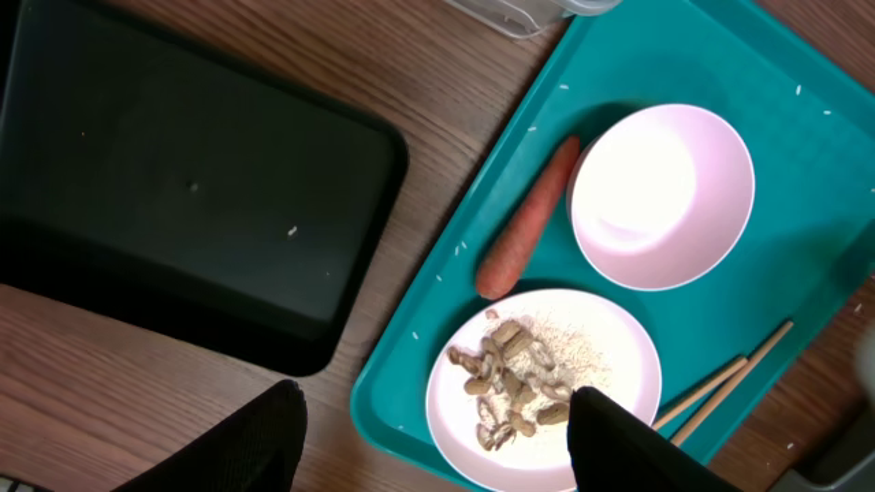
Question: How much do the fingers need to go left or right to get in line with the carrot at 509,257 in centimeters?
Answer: Something like 4.9 cm to the right.

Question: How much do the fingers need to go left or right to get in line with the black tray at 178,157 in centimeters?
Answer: Something like 17.8 cm to the left.

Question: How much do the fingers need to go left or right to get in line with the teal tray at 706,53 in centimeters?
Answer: Something like 18.5 cm to the right.

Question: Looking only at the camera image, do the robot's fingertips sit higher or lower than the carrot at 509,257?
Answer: In the camera image, the robot's fingertips appear lower than the carrot at 509,257.

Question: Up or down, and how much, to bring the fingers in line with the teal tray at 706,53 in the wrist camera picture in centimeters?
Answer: Should be 5.8 cm up.

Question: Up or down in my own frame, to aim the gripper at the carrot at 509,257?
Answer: It's down in the gripper's frame.

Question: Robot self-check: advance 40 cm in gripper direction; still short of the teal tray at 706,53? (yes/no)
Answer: No

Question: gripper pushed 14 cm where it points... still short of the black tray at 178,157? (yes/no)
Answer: Yes

